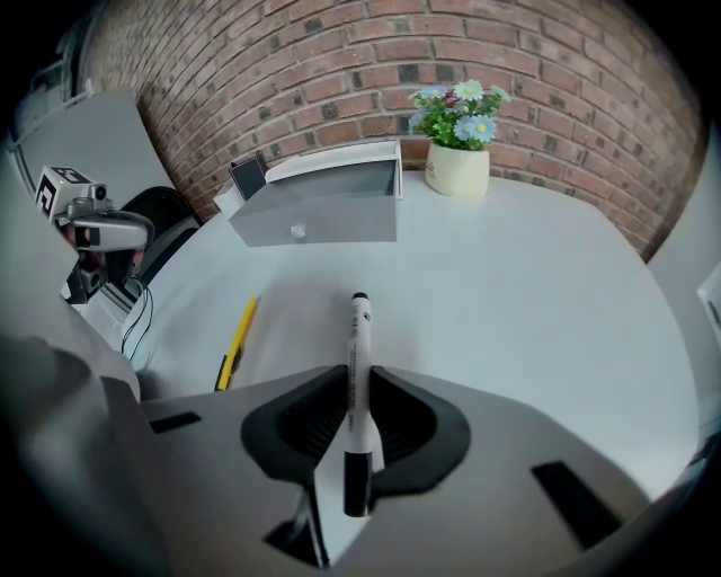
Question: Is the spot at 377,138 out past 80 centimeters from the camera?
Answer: No

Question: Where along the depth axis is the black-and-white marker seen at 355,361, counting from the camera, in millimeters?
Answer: 114 millimeters

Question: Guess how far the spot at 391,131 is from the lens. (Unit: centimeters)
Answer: 32.0 centimeters

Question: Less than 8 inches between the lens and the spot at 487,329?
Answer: Yes

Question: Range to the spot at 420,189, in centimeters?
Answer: 28.2 centimeters

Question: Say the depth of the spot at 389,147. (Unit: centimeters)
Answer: 26.3 centimeters

